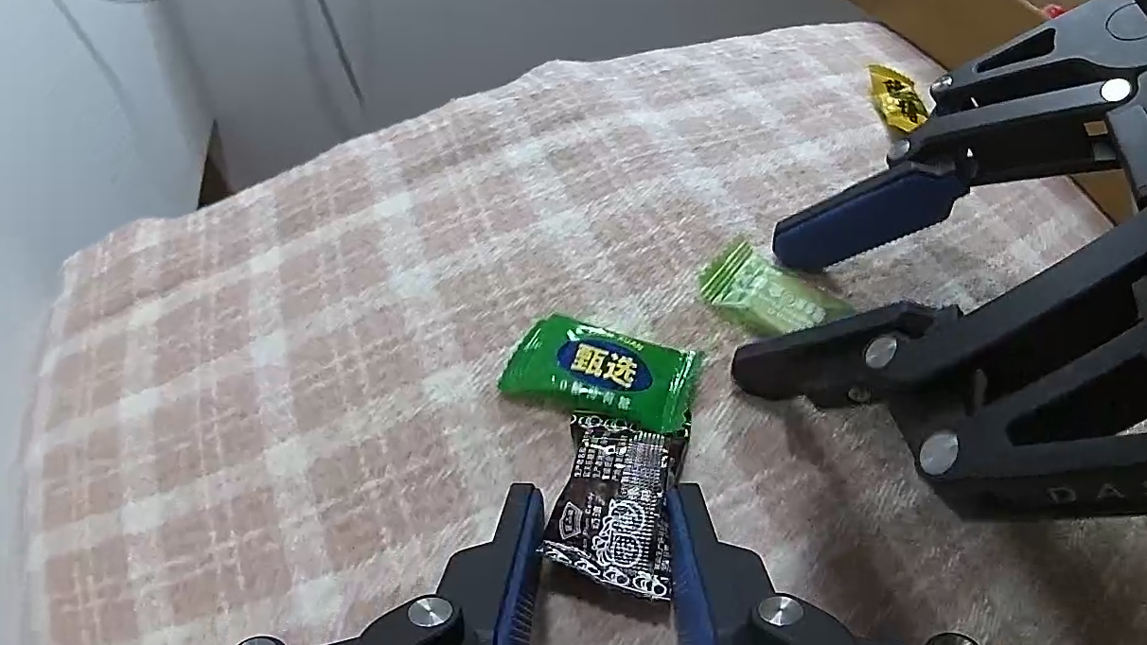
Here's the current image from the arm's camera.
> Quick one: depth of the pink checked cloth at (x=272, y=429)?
13.2 cm
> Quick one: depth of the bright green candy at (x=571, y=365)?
13.4 cm
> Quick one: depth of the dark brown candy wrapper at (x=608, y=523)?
11.6 cm
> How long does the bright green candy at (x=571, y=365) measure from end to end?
4.3 cm
